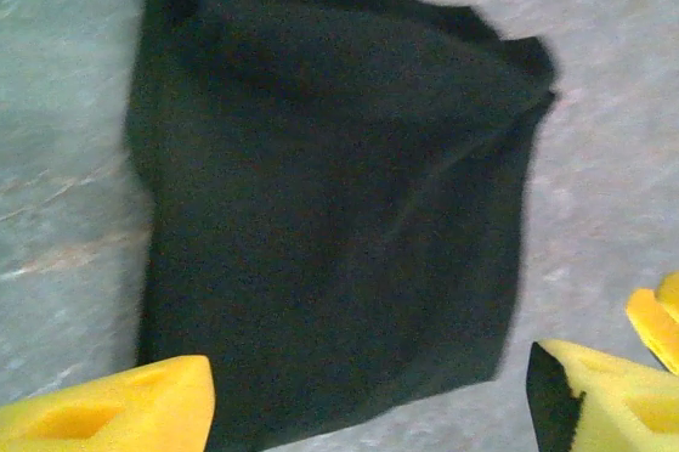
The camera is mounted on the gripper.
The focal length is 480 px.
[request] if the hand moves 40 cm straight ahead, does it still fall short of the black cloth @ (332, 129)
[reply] no
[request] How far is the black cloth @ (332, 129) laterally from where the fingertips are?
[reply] That's 2.0 cm to the left.
